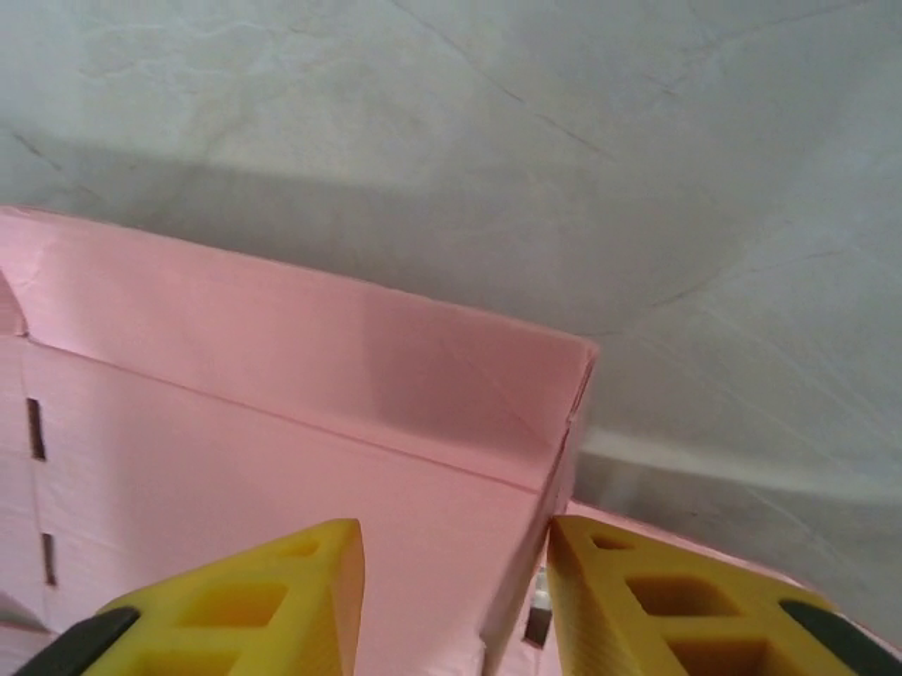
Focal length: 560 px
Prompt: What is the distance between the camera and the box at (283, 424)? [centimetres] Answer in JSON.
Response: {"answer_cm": 13.5}

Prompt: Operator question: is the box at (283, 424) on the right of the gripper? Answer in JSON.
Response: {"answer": false}

